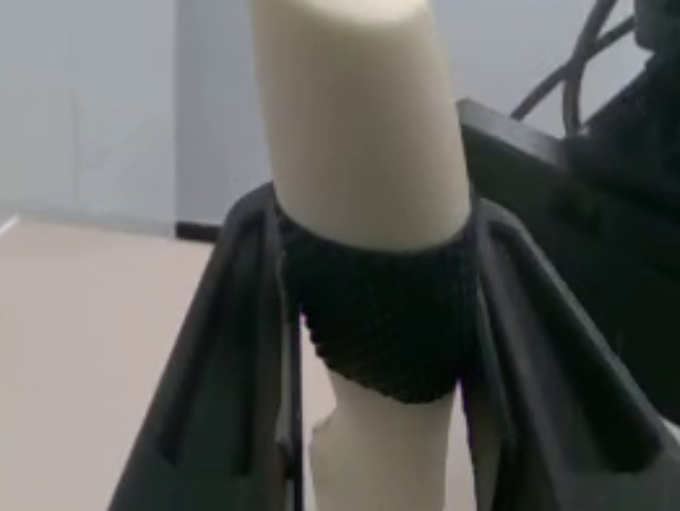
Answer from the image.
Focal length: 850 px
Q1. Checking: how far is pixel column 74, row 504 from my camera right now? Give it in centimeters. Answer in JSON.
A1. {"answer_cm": 58}

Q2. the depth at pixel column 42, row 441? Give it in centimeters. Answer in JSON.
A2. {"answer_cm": 63}

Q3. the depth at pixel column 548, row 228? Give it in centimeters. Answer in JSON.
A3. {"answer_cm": 24}

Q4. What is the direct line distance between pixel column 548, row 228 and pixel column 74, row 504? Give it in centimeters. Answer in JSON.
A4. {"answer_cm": 45}

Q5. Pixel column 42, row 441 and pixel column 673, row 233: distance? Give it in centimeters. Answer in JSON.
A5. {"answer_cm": 53}

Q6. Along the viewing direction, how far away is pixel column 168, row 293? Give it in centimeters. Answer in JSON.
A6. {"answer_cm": 89}

